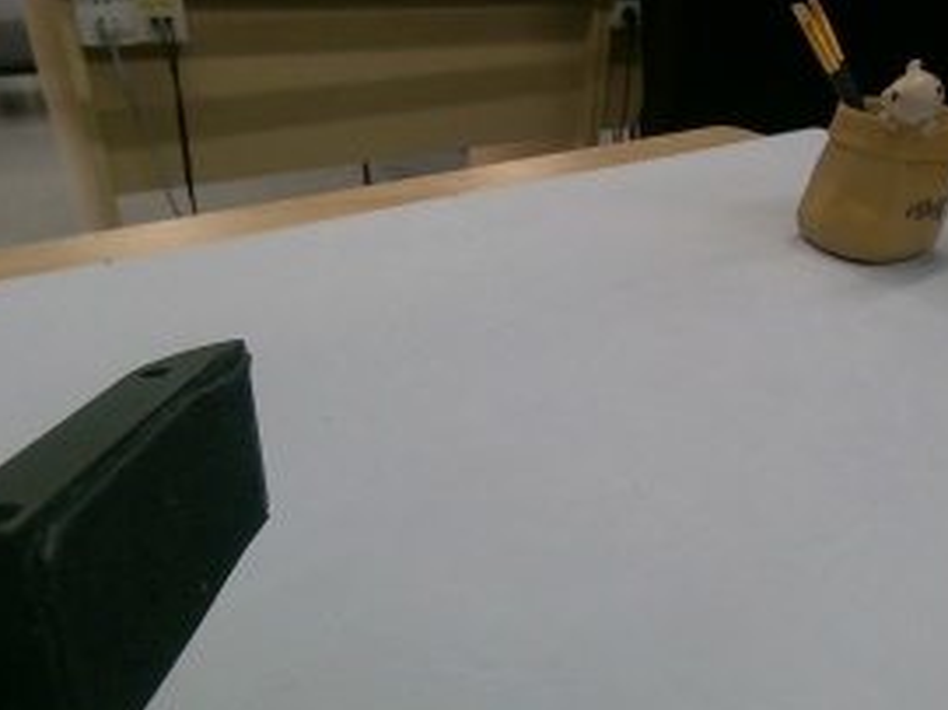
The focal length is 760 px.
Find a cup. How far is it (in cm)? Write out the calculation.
Location: (883, 180)
Edges: (855, 261), (901, 125)
Size in the image = sqrt((901 - 855)**2 + (261 - 125)**2) = 144 px
Actual size ~ 7.4 cm
Depth = focal length * actual size / size in the image = 760 * 7.4 / 144 = 39.1 cm
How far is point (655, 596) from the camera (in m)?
0.212
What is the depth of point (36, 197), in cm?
226.0
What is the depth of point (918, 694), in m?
0.189
